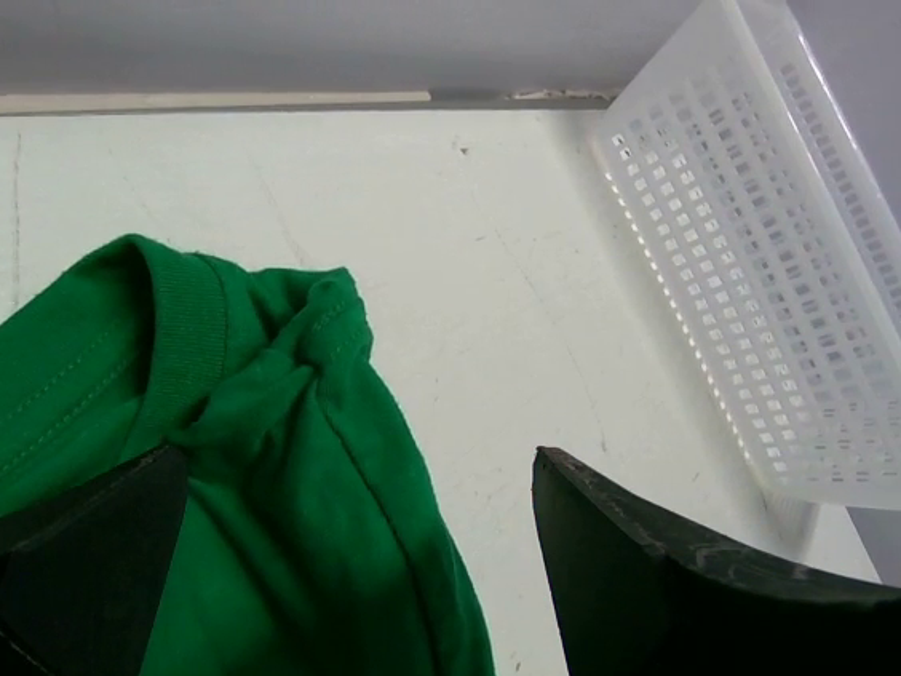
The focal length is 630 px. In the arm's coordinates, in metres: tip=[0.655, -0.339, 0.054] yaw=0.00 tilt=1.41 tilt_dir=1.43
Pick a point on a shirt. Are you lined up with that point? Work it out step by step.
Shirt: pixel (264, 481)
Going straight down, the gripper lands at: (274, 494)
Error right in the picture ~ -0.015 m
Error up in the picture ~ -0.004 m
Picture right, in the arm's axes = (cos(yaw), sin(yaw)) = (cos(0.00), sin(0.00)) = (1.000, 0.000)
Picture up, in the arm's axes = (-sin(yaw), cos(yaw)) = (0.000, 1.000)
Move = error right * picture right + error up * picture up = -0.015 * (1.000, 0.000) + (-0.004) * (0.000, 1.000) = (-0.015, -0.004) m
Target = tip + move = (0.655, -0.339) + (-0.015, -0.004) = (0.640, -0.343) m
Length of the move = sqrt((-0.015)**2 + (-0.004)**2) = 0.016 m
Lined up (within 0.02 m)? 0.016 < 0.02, so yes
